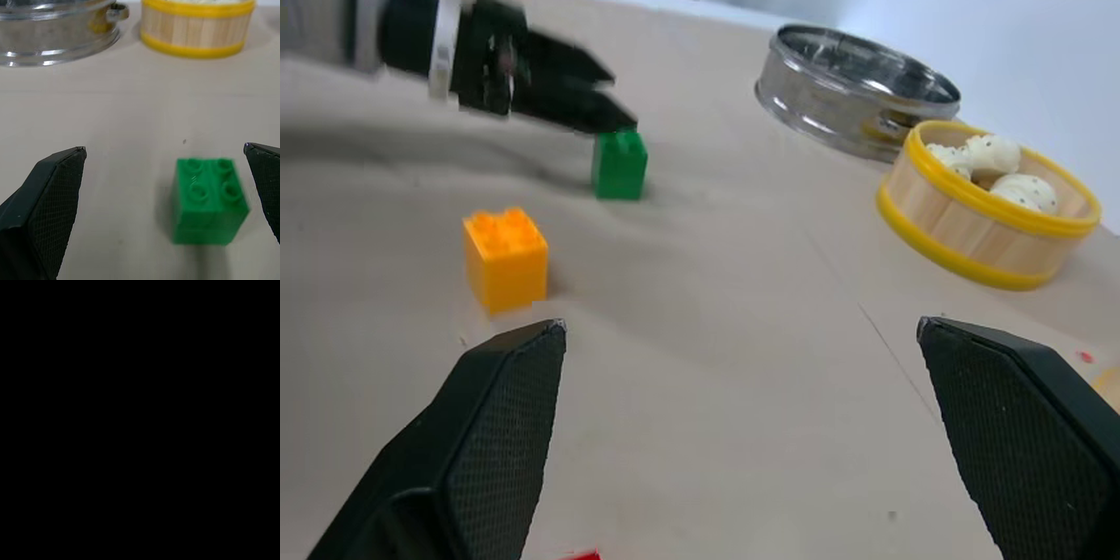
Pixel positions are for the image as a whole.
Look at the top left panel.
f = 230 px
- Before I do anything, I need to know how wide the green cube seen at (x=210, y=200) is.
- Something like 0.031 m.
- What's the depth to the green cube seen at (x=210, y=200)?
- Its depth is about 0.105 m.
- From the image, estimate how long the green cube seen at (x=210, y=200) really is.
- That's around 0.048 m.
